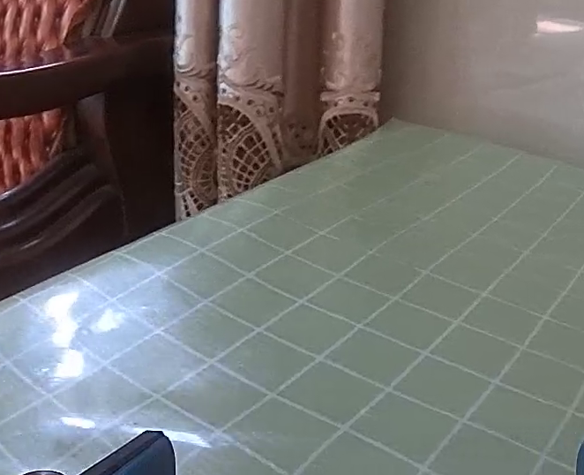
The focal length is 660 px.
### If I'm looking through this camera, how far away is the spot at pixel <475, 174>? I need it in metres.
about 0.503 meters

### What's the camera depth reading for the spot at pixel <304, 264>? I need it in metres.
about 0.365 meters

### does the camera sit more than 0.4 meters from the spot at pixel <518, 50>
Answer yes or no.
yes

### Along the viewing direction, how far away is the spot at pixel <114, 400>? I need it in metres.
about 0.260 meters

### Kindly provide the distance between the spot at pixel <487, 172> and the spot at pixel <518, 50>. I need it in metres.
about 0.151 meters

### Tell me which of the spot at pixel <252, 335> and the spot at pixel <375, 93> sits nearer to the lens.
the spot at pixel <252, 335>

